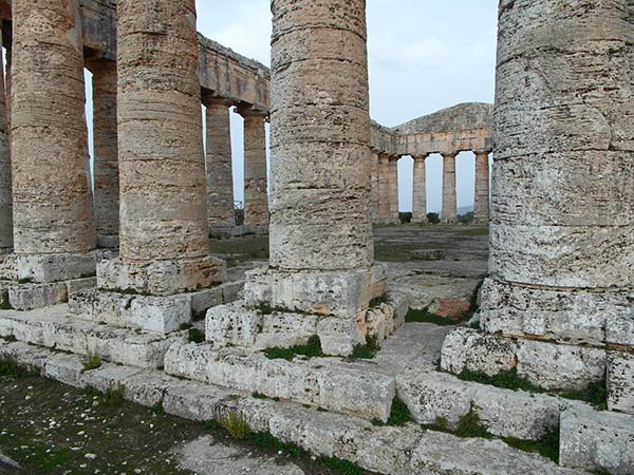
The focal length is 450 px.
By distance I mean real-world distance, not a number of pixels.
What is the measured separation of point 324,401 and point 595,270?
2.66m

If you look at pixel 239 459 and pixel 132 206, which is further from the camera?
pixel 132 206

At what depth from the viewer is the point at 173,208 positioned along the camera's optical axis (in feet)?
21.7

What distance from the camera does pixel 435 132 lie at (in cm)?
3388

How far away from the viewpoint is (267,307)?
17.3 feet

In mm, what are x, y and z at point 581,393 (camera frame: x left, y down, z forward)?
(-2157, 1270, 3693)

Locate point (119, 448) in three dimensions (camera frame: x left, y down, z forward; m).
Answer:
(1.78, 1.91, 4.10)

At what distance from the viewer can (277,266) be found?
5414 mm

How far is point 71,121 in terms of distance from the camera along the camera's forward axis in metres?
8.21

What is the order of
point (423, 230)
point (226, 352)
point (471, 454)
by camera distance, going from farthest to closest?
point (423, 230) → point (226, 352) → point (471, 454)

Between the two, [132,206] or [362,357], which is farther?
[132,206]

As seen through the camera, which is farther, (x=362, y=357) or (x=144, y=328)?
(x=144, y=328)

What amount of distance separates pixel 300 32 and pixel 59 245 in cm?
584

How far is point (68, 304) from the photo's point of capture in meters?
7.43

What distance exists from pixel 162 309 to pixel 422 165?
3180 centimetres

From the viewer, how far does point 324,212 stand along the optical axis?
518 centimetres

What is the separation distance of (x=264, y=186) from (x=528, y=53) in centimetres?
1696

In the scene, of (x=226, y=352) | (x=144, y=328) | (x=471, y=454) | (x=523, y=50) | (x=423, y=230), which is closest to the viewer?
(x=471, y=454)

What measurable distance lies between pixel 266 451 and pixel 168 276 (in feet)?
10.6

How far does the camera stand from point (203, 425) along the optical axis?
14.4ft

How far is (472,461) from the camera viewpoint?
3.27 meters

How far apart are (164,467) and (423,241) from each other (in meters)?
13.2

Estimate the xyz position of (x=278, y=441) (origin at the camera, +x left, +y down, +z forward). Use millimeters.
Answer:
(337, 1789, 3965)
